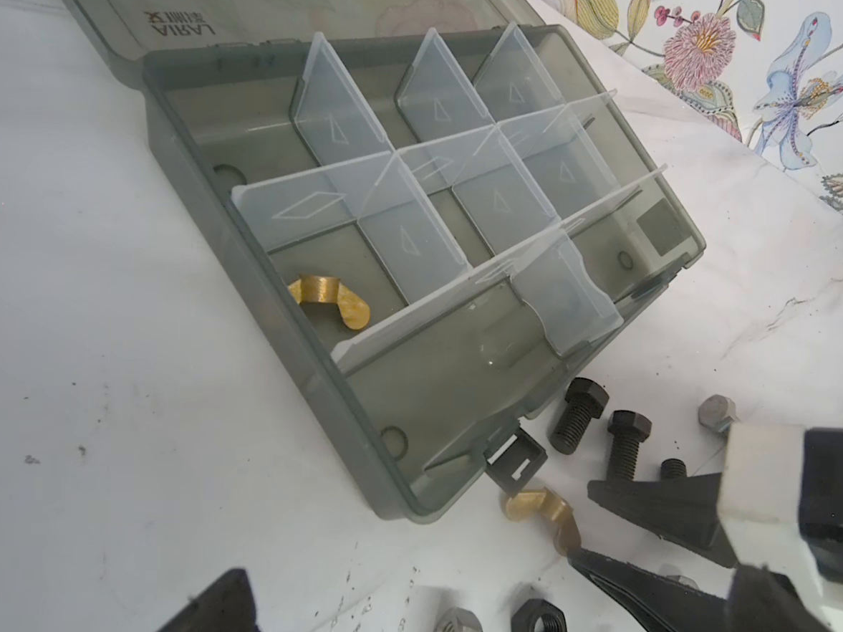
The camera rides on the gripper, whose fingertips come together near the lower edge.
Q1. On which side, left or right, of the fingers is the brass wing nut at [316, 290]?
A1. left

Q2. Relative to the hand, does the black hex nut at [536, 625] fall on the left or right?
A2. right

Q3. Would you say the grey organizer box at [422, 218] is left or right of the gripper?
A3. left

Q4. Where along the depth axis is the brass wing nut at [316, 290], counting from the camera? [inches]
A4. around 8.6 inches

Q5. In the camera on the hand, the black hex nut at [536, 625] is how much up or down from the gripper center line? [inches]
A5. down 5.4 inches

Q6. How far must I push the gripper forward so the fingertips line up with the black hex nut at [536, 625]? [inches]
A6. around 3.3 inches

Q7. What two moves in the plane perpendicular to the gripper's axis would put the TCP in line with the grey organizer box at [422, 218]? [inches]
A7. left 1.2 inches and up 1.1 inches

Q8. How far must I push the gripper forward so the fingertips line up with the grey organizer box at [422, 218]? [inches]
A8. around 6.2 inches

